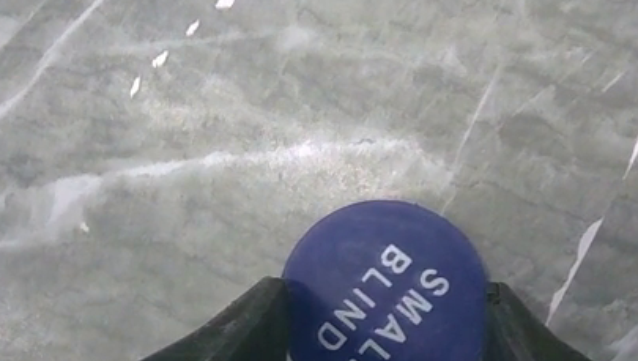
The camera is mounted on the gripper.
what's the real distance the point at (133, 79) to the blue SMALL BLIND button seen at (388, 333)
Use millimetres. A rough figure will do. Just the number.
85

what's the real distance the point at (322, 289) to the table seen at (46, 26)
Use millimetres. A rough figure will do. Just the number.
93

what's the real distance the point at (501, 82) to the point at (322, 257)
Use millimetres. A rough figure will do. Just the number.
57

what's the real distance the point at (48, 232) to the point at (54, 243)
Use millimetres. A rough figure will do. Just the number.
3

